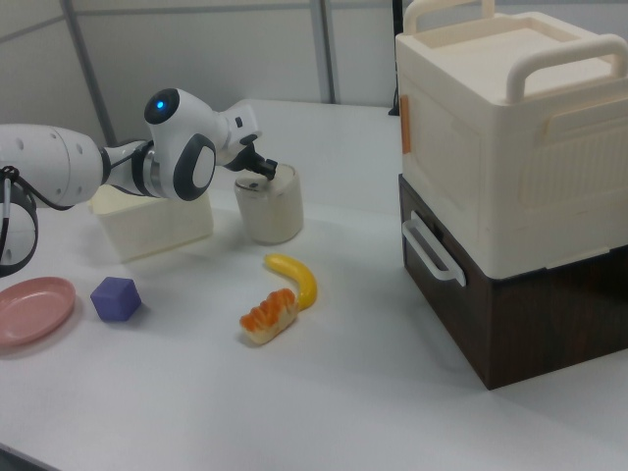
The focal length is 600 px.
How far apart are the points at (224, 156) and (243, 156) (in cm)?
5.4
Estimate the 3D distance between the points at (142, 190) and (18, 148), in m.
0.312
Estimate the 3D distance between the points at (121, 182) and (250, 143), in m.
0.257
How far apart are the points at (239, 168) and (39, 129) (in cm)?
43.6
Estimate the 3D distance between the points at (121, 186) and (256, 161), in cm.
26.5
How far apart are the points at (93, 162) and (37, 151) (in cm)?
8.0
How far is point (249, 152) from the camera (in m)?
1.136
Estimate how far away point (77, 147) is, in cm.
78.2
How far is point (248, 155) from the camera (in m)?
1.134
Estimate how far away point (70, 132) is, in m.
0.792
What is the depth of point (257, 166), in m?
1.165
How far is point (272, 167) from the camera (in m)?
1.172
